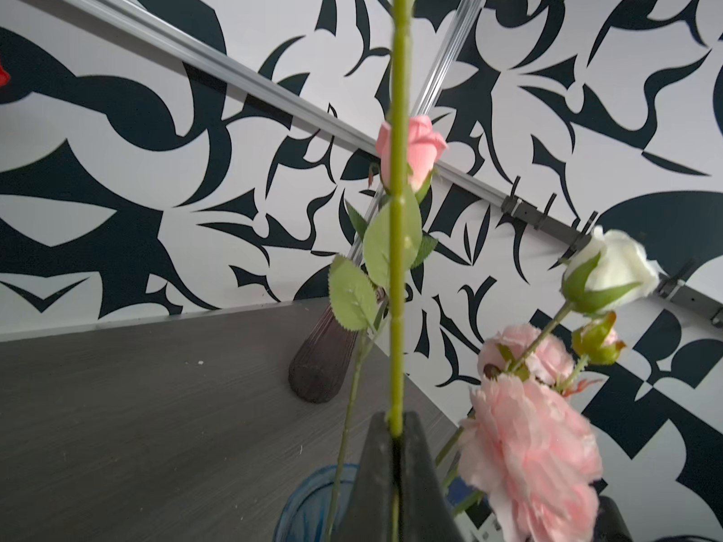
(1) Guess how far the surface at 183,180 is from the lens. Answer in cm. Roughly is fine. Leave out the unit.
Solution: 52
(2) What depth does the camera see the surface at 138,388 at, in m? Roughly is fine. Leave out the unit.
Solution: 0.46
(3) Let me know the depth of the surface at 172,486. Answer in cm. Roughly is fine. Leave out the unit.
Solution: 38
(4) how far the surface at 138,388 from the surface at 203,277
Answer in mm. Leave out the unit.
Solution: 222
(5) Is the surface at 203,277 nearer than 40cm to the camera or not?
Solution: No
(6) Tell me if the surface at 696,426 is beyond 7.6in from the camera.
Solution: Yes
